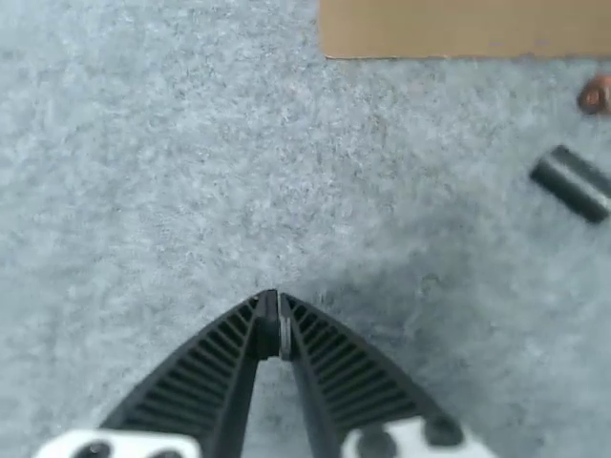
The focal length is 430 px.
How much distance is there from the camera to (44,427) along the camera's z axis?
153 mm

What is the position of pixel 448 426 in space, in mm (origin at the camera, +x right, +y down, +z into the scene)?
(27, 35, 76)

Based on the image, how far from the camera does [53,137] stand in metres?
0.20

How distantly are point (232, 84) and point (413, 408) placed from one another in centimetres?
17.7

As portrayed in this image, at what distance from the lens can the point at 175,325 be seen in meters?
0.17

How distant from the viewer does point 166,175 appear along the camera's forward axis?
0.19 metres

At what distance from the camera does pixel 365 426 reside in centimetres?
7.7

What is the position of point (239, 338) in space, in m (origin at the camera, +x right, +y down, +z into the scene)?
(-0.015, 0.029, 0.110)

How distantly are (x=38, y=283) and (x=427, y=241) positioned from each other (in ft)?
0.52

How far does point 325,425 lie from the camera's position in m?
0.08

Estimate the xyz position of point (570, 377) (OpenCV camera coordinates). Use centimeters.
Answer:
(9.9, 5.6, 15.8)

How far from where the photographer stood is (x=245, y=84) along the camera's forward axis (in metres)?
0.21

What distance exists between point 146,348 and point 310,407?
94 mm

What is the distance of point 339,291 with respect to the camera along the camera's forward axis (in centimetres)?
17.2

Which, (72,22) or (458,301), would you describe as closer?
(458,301)

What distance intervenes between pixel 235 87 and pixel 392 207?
0.10 m

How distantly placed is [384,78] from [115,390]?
178 millimetres

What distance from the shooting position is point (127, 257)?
17.9cm

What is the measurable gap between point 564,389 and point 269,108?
6.57 inches

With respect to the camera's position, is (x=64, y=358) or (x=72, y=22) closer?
(x=64, y=358)
